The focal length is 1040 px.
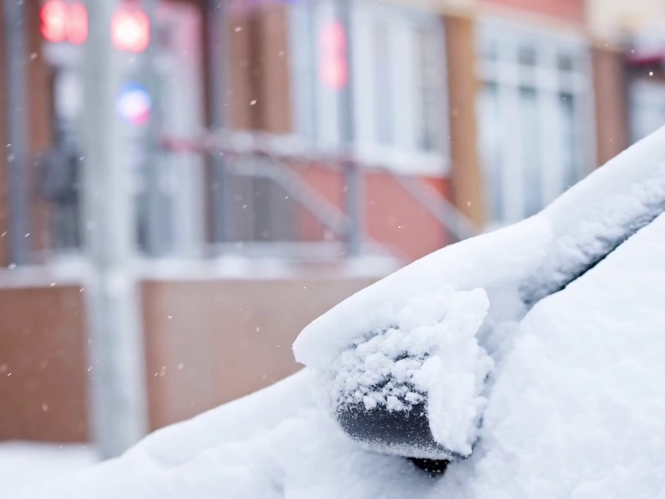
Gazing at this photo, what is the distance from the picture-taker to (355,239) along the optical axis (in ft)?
29.5

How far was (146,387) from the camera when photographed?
7.39m

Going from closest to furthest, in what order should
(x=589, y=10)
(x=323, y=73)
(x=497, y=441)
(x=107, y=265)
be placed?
(x=497, y=441) → (x=107, y=265) → (x=323, y=73) → (x=589, y=10)

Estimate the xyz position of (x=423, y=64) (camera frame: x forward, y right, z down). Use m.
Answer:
(12.42, 1.09, -2.21)

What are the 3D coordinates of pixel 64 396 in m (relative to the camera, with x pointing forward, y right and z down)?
(7.81, -1.99, 1.09)

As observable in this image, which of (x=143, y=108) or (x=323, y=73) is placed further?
(x=323, y=73)

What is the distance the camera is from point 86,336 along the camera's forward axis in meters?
7.66

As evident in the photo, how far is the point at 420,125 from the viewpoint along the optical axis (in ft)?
40.2

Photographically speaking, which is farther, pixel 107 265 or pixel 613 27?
pixel 613 27

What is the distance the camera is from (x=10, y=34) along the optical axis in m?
8.44

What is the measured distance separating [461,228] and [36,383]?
4791 millimetres

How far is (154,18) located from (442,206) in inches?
173

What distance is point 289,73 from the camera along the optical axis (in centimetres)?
1095

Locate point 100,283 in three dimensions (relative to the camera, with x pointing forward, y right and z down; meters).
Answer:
(5.20, -1.14, 0.17)

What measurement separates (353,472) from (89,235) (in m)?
3.84

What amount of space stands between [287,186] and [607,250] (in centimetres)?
774

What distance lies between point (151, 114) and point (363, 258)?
2.42m

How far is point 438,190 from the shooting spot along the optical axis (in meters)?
12.1

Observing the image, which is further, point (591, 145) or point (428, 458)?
point (591, 145)

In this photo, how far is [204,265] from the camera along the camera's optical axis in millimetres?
7797

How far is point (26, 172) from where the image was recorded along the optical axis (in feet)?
27.5

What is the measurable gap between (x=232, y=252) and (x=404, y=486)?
285 inches

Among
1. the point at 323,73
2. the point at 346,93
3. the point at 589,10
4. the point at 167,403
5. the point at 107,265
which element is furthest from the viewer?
the point at 589,10
